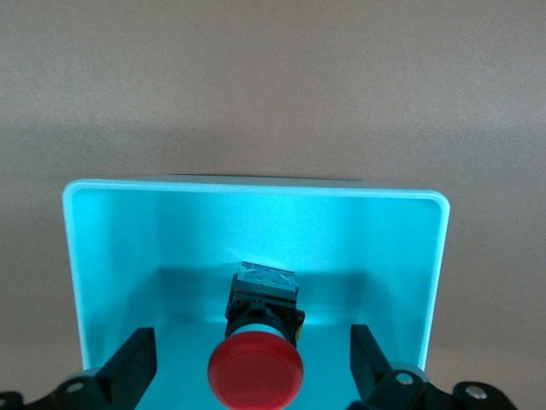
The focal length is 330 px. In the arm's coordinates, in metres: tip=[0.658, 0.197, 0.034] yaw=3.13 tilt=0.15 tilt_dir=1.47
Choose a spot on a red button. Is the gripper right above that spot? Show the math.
Red button: pixel (256, 371)
Going straight down, the gripper lands at: (254, 333)
Gap right in the image ≈ 0.004 m
Gap up in the image ≈ 0.010 m (measured in the arm's xy plane; from this camera angle, the point appears below the landing spot)
Image right, in the arm's axes = (cos(yaw), sin(yaw)) = (cos(3.13), sin(3.13)) = (-1.000, 0.012)
Image up, in the arm's axes = (-sin(yaw), cos(yaw)) = (-0.012, -1.000)
Move = gap right × image right + gap up × image up = 0.004 × (-1.000, 0.012) + 0.010 × (-0.012, -1.000) = (-0.004, -0.010) m
Goal = tip + move = (0.658, 0.197) + (-0.004, -0.010) = (0.654, 0.187) m
Distance to move = √((-0.004)² + (-0.010)²) = 0.011 m
Lined up (within 0.02 m)? 0.011 < 0.02, so yes
